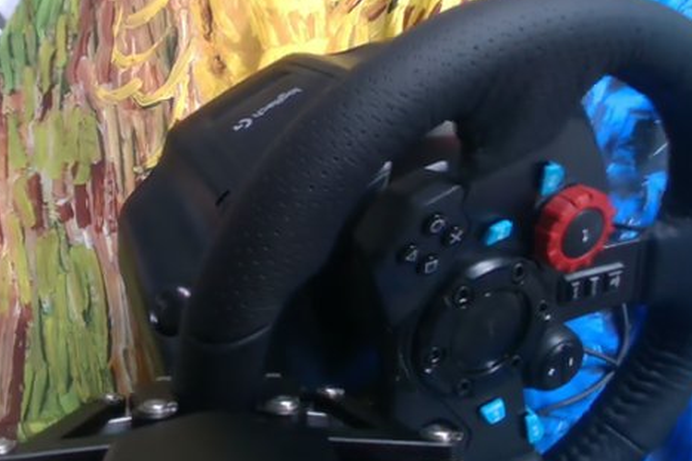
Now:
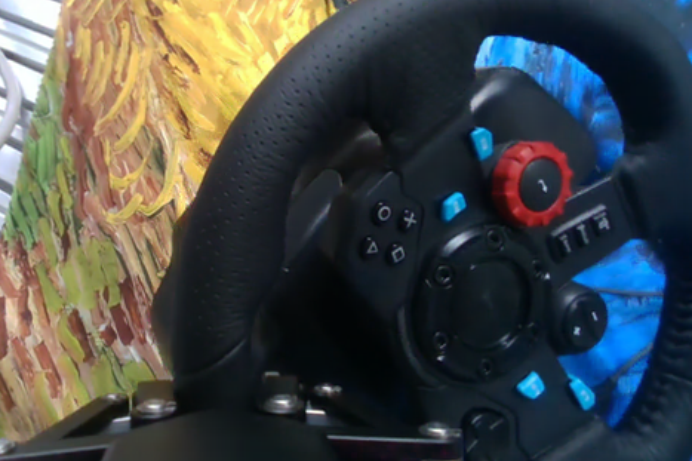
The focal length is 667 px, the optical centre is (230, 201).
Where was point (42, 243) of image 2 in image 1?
[21, 94]
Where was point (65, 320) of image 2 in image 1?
[25, 182]
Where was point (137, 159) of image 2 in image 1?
[147, 41]
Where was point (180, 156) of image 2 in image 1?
[193, 55]
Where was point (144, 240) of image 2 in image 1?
[130, 129]
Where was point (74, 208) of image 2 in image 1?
[66, 69]
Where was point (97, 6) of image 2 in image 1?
out of view
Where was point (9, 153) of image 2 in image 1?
out of view
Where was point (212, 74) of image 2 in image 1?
out of view
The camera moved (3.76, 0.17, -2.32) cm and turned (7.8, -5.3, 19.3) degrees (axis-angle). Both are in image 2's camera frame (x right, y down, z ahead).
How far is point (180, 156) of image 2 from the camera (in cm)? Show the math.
Match in image 1: (193, 55)
Lens distortion: small
With the camera's turn undone = (193, 55) rotated by (-7.8, 5.3, -19.3) degrees = (224, 156)
Disparity in x = 224 - 180 = 44 px
Pixels from centre = 224 - 230 = -6 px
Depth = (focal length * move right - pixels from centre * move ahead) / disparity = (667 * 3.76 - (-6) * (-2.32)) / 44 = (2507.92 - 13.92) / 44 = 2494 / 44 = 56.7 cm
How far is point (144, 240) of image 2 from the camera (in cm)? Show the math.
Match in image 1: (130, 129)
Lens distortion: small
With the camera's turn undone = (130, 129) rotated by (-7.8, 5.3, -19.3) degrees = (189, 245)
Disparity in x = 189 - 144 = 45 px
Pixels from centre = 189 - 230 = -41 px
Depth = (focal length * move right - pixels from centre * move ahead) / disparity = (667 * 3.76 - (-41) * (-2.32)) / 45 = (2507.92 - 95.12) / 45 = 2412.8 / 45 = 53.6 cm
